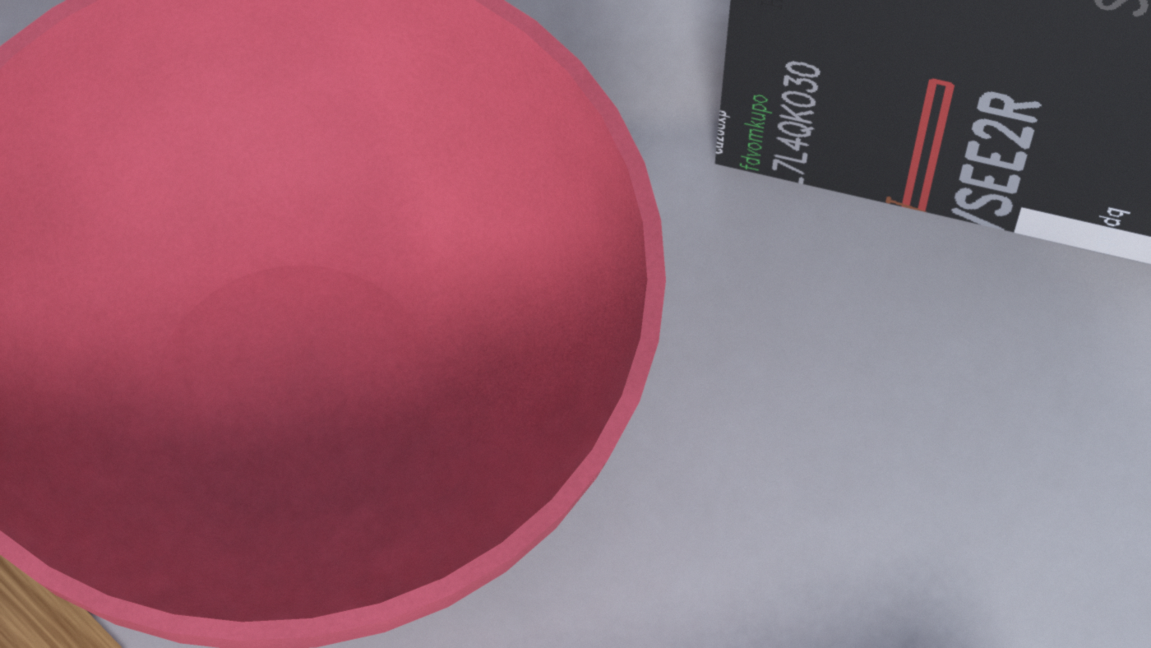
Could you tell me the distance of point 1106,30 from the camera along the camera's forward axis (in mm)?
462

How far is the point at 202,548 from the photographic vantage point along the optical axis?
49.2cm

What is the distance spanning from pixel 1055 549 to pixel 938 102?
0.261 ft

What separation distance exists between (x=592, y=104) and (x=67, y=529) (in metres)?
0.11

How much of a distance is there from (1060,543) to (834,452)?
4.2 centimetres

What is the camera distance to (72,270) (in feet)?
1.66

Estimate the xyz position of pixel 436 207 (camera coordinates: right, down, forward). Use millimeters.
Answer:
(-25, -21, 515)

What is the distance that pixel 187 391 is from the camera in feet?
1.66

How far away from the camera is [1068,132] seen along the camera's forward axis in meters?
0.49

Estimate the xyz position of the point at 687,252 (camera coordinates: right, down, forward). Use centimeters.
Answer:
(2.0, -1.3, 52.4)

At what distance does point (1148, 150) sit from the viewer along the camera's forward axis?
1.606ft

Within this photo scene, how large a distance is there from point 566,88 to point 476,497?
2.79 inches

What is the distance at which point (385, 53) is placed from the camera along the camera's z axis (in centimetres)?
50.6

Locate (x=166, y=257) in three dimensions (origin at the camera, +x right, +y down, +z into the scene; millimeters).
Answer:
(-73, -12, 516)

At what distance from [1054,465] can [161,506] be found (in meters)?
0.15

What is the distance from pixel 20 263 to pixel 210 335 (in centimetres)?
3.6

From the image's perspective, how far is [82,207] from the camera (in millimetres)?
507

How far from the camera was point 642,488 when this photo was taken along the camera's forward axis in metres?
0.50
